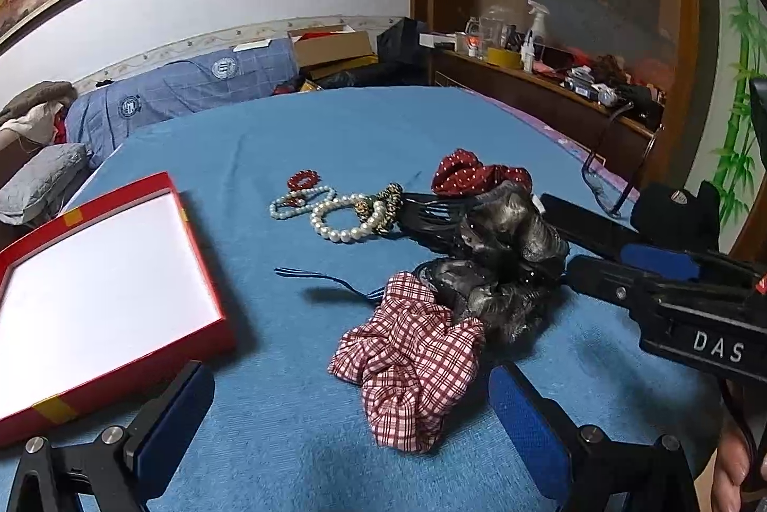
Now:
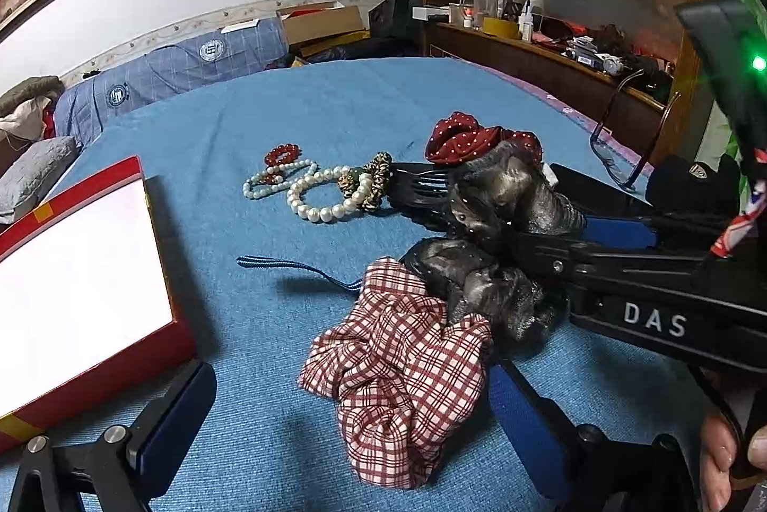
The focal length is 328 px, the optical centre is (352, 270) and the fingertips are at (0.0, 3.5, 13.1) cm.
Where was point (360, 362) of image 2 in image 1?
[381, 351]
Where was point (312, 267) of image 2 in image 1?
[336, 279]
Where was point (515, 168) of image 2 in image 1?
[515, 202]
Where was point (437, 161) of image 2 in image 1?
[441, 193]
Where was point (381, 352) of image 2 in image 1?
[397, 346]
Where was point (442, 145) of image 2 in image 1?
[446, 179]
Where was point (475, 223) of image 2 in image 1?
[480, 246]
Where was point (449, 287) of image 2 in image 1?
[456, 298]
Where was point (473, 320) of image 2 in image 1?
[470, 322]
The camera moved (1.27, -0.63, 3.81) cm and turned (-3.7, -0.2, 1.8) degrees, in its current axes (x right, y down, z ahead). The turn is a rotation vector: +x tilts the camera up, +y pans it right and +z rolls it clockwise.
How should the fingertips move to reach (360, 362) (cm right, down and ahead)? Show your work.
Match in image 1: (381, 351)
Lens distortion: small
Without the rotation = (381, 351) rotated by (3.7, 0.2, -1.8) degrees = (384, 328)
Parallax in y = 328 − 362 = -34 px
Pixels from centre = 328 − 270 = 58 px
Depth = (focal length × move down − pixels from centre × move ahead) / parallax = (328 × (-0.63) − 58 × 3.81) / (-34) = (-206.64 − 220.98) / (-34) = -427.62 / (-34) = 12.6 cm
Right of the camera = (x − centre x) × depth / focal length = (360 − 352) × 12.6 / 328 = 0.3 cm
Down from the camera = (y − centre y) × depth / focal length = (362 − 270) × 12.6 / 328 = 3.5 cm
From the fingertips = (right, down, depth) − fingertips = (0.3, 3.5, 12.6) − (0.0, 3.5, 13.1) = (0.3, 0.0, -0.5) cm
If I closed now, would that point be between the fingertips? yes
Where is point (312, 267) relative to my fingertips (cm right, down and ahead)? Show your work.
Match in image 1: (336, 279)
Lens distortion: small
Without the rotation = (336, 279) rotated by (3.7, 0.2, -1.8) degrees = (337, 258)
Parallax in x = 337 − 312 = 25 px
Pixels from centre = 337 − 352 = -15 px
Depth = (focal length × move right − pixels from centre × move ahead) / parallax = (328 × 1.27 − (-15) × 3.81) / 25 = (416.56 − (-57.15)) / 25 = 473.71 / 25 = 18.9 cm
Right of the camera = (x − centre x) × depth / focal length = (312 − 352) × 18.9 / 328 = -2.3 cm
Down from the camera = (y − centre y) × depth / focal length = (267 − 270) × 18.9 / 328 = -0.2 cm
From the fingertips = (right, down, depth) − fingertips = (-2.3, -0.2, 18.9) − (0.0, 3.5, 13.1) = (-2.3, -3.7, 5.8) cm
If I closed now, would that point be between the fingertips? no
